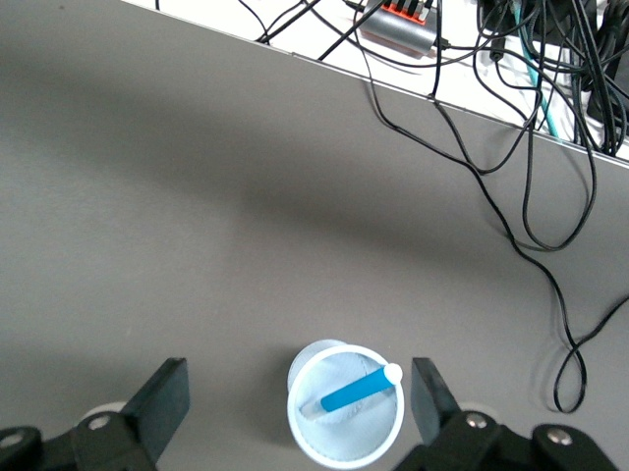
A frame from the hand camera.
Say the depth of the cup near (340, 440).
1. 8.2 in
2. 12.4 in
2
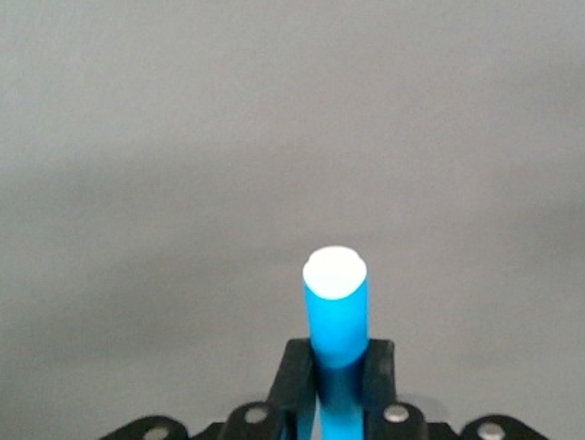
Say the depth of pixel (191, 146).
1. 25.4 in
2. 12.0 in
2
